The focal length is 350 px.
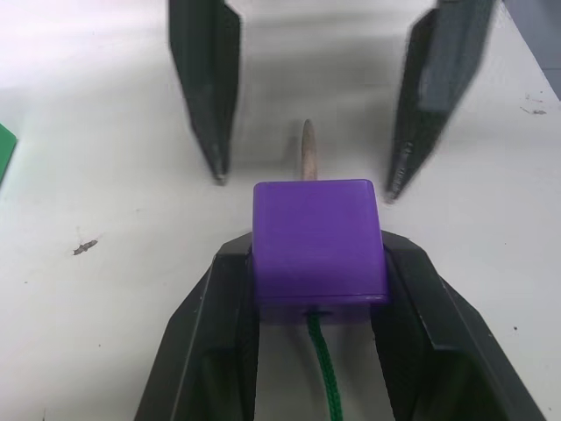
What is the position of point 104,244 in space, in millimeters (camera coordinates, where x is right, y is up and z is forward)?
(-54, -11, 104)

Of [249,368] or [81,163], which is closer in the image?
[249,368]

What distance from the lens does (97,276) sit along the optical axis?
0.327 ft

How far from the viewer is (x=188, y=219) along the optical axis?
0.347ft

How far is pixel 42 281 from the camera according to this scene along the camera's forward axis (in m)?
0.100

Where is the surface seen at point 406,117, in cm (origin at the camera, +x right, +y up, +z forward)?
(3.3, 2.4, 9.1)

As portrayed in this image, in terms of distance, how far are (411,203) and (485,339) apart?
0.168 ft

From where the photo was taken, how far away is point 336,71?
12.9 centimetres

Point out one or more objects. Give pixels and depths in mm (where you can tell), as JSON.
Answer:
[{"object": "purple block", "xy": [321, 238], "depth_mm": 74}, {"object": "green lace", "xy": [326, 377]}]

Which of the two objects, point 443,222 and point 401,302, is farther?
point 443,222

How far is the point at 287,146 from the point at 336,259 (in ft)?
0.179

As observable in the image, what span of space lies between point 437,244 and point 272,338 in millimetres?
53

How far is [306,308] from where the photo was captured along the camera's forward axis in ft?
0.239

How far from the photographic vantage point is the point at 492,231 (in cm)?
9.9

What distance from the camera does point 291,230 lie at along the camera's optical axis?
76mm

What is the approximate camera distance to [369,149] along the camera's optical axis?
11.3 centimetres

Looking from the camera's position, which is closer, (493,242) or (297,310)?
(297,310)

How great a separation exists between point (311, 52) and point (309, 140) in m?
0.047
